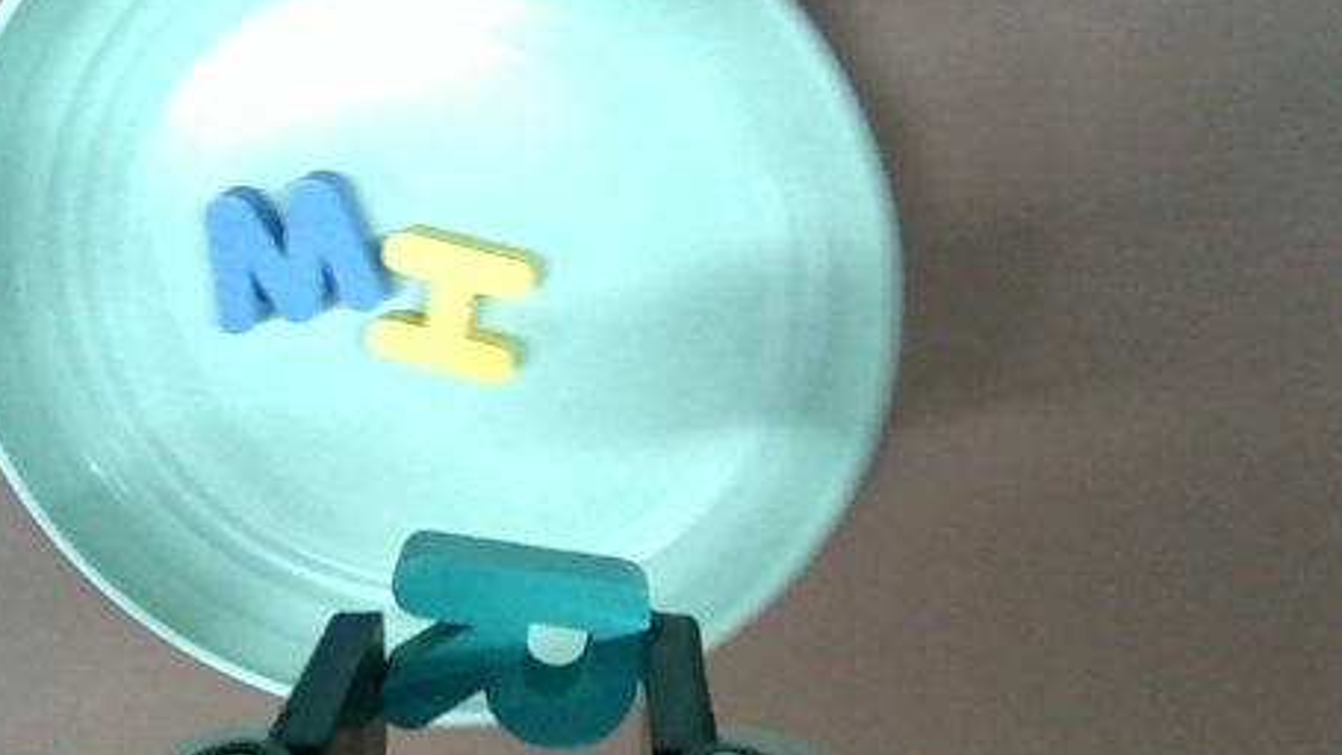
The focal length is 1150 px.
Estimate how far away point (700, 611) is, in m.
0.255
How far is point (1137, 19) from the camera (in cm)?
23.1
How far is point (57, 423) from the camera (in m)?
0.259
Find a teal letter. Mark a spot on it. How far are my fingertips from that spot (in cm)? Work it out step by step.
Where the fingertips would meet: at (509, 713), depth ≈ 16.4 cm
Teal letter: at (514, 638), depth ≈ 14.3 cm
Forward = object depth - fingertip depth = 14.3 - 16.4 = -2.1 cm
Right of the fingertips ≈ 0.2 cm
Down from the fingertips ≈ -1.7 cm
Distance = sqrt(forward^2 + right^2 + down^2) = sqrt((-2.1)^2 + 0.2^2 + (-1.7)^2) = 2.7 cm
